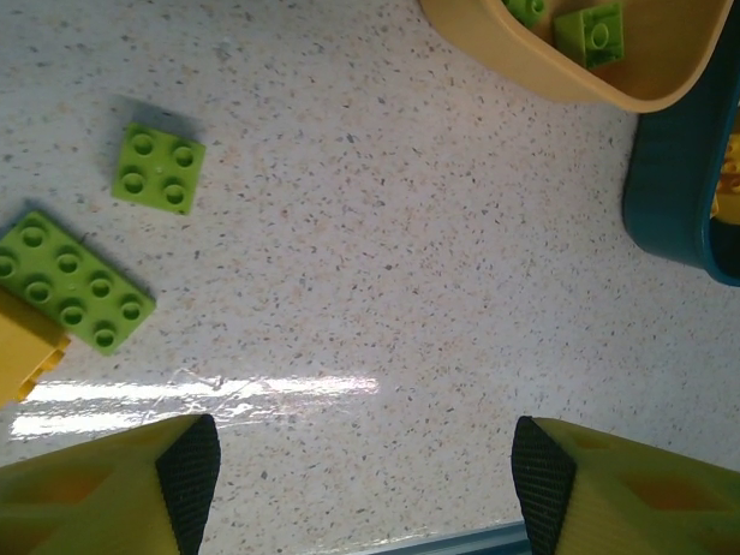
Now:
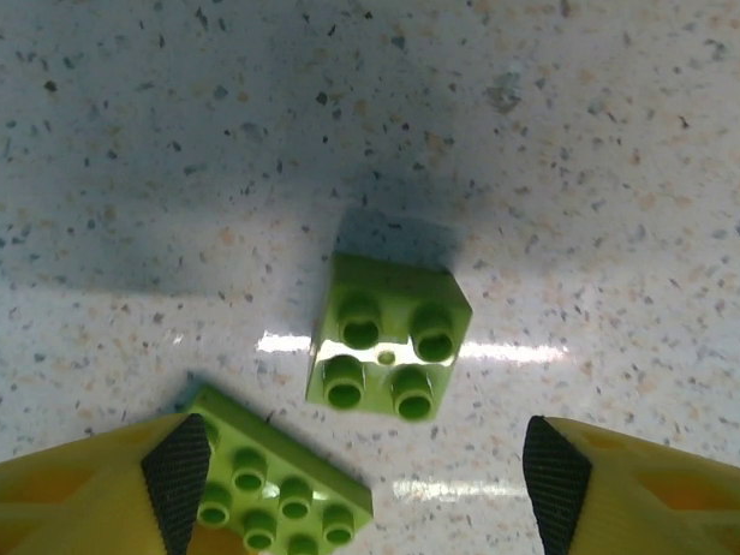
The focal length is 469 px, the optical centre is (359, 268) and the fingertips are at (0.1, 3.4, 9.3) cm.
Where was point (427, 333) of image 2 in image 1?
[179, 152]
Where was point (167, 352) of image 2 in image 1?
[11, 183]
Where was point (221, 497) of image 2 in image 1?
[46, 280]
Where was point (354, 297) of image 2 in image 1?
[140, 131]
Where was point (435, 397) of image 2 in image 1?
[186, 196]
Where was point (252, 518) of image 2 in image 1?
[68, 301]
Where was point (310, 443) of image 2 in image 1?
[113, 260]
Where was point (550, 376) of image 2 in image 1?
[264, 218]
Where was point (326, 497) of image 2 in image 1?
[123, 288]
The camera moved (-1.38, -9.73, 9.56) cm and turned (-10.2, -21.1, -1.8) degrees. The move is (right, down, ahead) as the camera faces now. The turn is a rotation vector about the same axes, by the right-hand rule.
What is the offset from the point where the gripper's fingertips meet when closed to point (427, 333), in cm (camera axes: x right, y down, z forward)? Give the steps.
Same point in image 1: (179, 152)
Lens distortion: small
Corrected for the turn = (179, 152) rotated by (10.2, 21.1, 1.8) degrees = (360, 66)
Parallax in y = 66 − 333 = -267 px
Pixels from centre = 66 − 268 = -202 px
Depth = (focal length × move down − pixels from centre × move ahead) / parallax = (469 × (-9.73) − (-202) × 9.56) / (-267) = (-4563.37 − (-1931.12)) / (-267) = -2632.25 / (-267) = 9.9 cm
Right of the camera = (x − centre x) × depth / focal length = (427 − 359) × 9.9 / 469 = 1.4 cm
Down from the camera = (y − centre y) × depth / focal length = (333 − 268) × 9.9 / 469 = 1.4 cm
Offset = (right, down, depth) − fingertips = (1.4, 1.4, 9.9) − (0.1, 3.4, 9.3) = (1.3, -2.0, 0.6) cm
Would the fingertips close on that exact spot? maybe
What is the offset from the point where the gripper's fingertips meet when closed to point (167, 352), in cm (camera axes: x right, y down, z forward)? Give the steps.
Same point in image 1: (11, 183)
Lens distortion: small
Corrected for the turn = (11, 183) rotated by (10.2, 21.1, 1.8) degrees = (224, 108)
Parallax in y = 108 − 352 = -244 px
Pixels from centre = 108 − 268 = -160 px
Depth = (focal length × move down − pixels from centre × move ahead) / parallax = (469 × (-9.73) − (-160) × 9.56) / (-244) = (-4563.37 − (-1529.6)) / (-244) = -3033.77 / (-244) = 12.4 cm
Right of the camera = (x − centre x) × depth / focal length = (167 − 359) × 12.4 / 469 = -5.1 cm
Down from the camera = (y − centre y) × depth / focal length = (352 − 268) × 12.4 / 469 = 2.2 cm
Offset = (right, down, depth) − fingertips = (-5.1, 2.2, 12.4) − (0.1, 3.4, 9.3) = (-5.2, -1.2, 3.1) cm
Would the fingertips close on that exact spot? no
